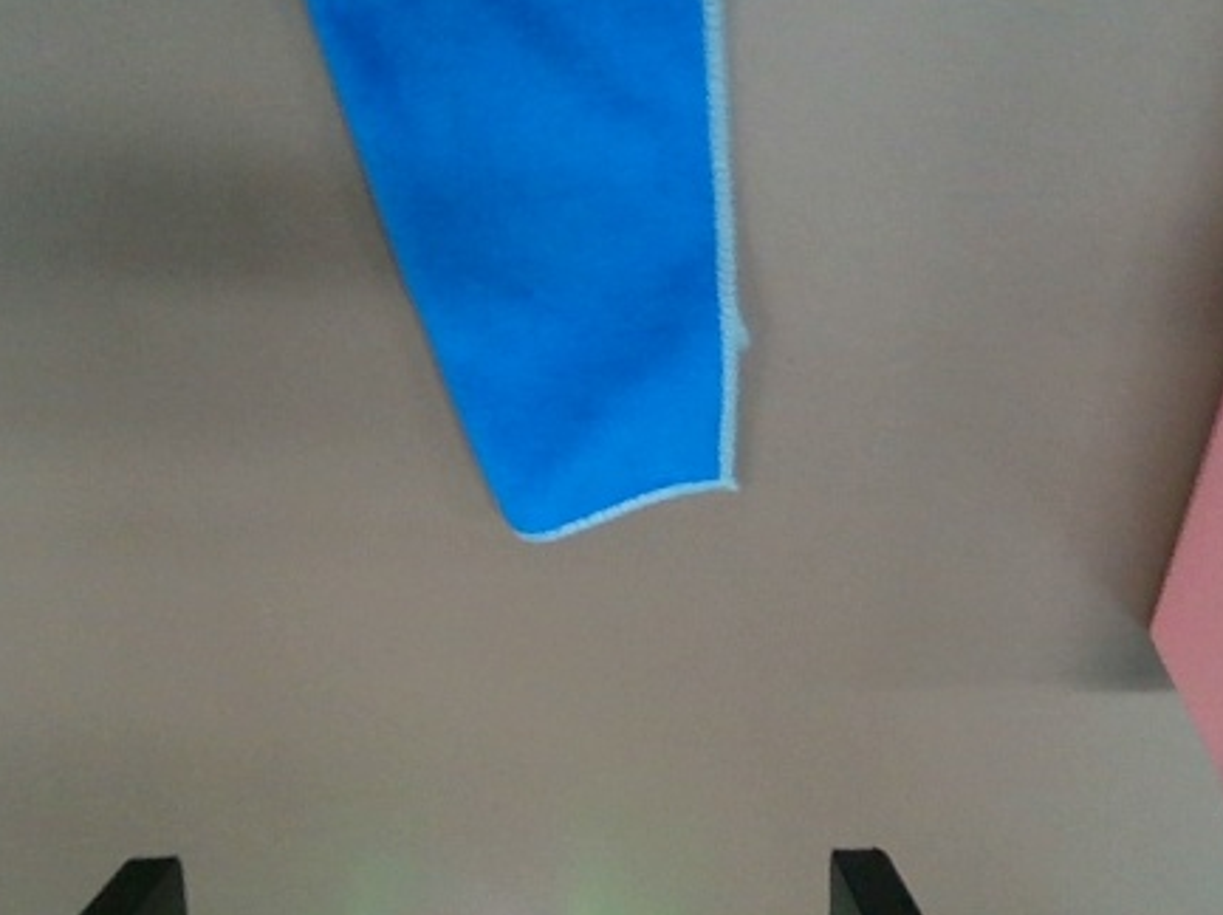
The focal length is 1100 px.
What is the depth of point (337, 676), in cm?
52.6
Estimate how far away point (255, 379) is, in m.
0.438
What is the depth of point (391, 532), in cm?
48.0
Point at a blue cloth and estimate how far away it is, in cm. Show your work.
Location: (518, 26)
Opposite edges: (384, 227), (725, 114)
Span in the image = √((725 - 384)² + (227 - 114)²) = 359 px
True span ≈ 12.8 cm
Depth = focal length × true span / span in the image = 1100 × 12.8 / 359 = 39.2 cm
